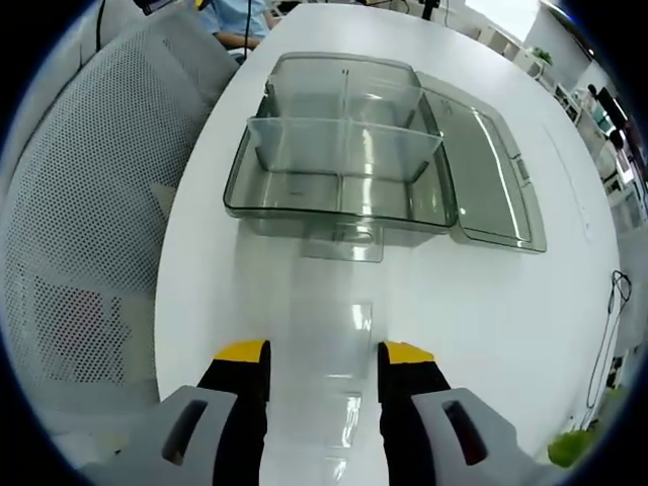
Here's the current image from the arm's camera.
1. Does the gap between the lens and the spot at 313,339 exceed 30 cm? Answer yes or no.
no
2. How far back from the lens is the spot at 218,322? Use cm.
about 12.1 cm
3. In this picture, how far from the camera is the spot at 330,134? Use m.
about 0.109 m
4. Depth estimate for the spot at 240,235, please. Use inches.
about 5.3 in
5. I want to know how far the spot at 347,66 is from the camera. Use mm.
about 138 mm
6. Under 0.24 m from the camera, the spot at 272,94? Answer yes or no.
yes
